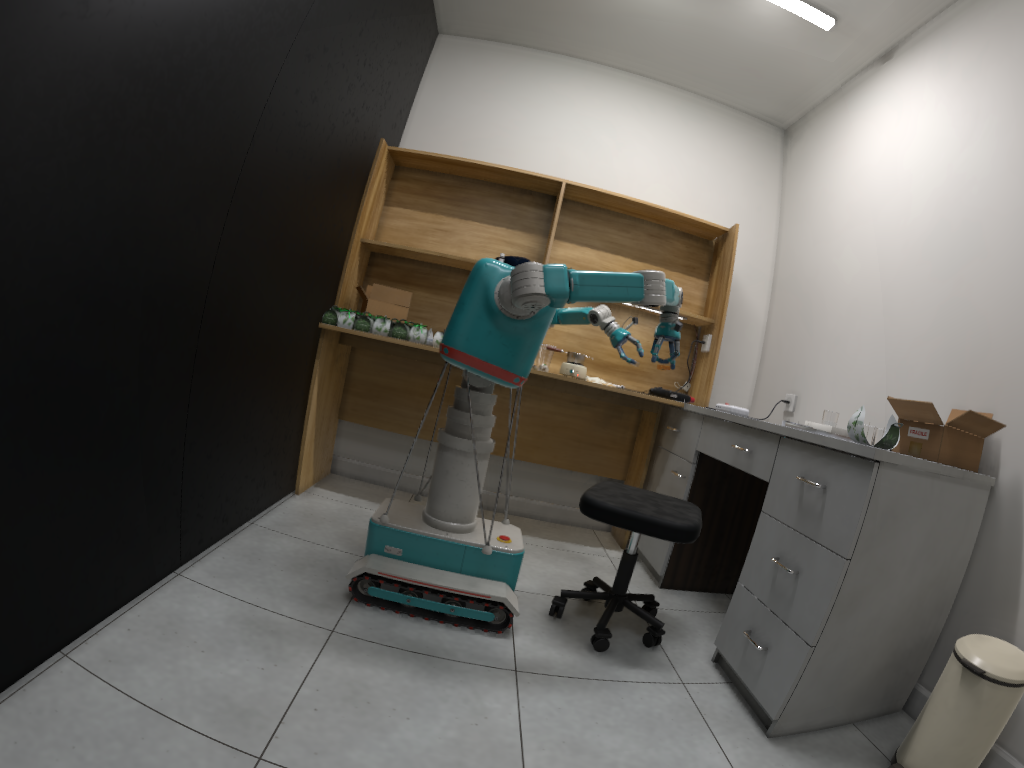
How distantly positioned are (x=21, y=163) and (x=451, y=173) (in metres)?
2.097

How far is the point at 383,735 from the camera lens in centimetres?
73.2

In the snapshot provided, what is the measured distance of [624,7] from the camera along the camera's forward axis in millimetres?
1769

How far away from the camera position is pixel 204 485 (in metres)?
1.173

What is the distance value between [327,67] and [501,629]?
184.4cm

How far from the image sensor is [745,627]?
3.593ft

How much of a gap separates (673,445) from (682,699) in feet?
3.744

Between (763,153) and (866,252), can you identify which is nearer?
(866,252)

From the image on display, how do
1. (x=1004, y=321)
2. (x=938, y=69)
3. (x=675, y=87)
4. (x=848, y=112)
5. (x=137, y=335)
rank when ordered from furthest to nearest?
(x=675, y=87) > (x=848, y=112) > (x=938, y=69) > (x=1004, y=321) > (x=137, y=335)

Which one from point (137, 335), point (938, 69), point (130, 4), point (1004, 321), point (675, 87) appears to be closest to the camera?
point (130, 4)

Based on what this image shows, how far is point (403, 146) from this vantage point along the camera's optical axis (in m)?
2.300

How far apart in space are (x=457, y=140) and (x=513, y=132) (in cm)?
30.4

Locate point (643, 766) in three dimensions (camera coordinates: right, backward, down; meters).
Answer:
(0.277, -0.749, 0.806)

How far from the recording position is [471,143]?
2.314m

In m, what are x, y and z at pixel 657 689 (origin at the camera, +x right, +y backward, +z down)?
(0.390, -1.053, 0.819)

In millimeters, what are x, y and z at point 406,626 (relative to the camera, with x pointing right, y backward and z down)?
(-289, -1166, 664)

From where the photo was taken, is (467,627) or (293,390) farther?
(293,390)

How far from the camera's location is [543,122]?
2.321 metres

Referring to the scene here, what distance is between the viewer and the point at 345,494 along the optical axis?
2.100 m

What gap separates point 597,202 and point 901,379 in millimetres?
1640

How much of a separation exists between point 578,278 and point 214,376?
3.333ft

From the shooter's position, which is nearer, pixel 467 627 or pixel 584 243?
pixel 467 627

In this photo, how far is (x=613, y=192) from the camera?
2124 mm
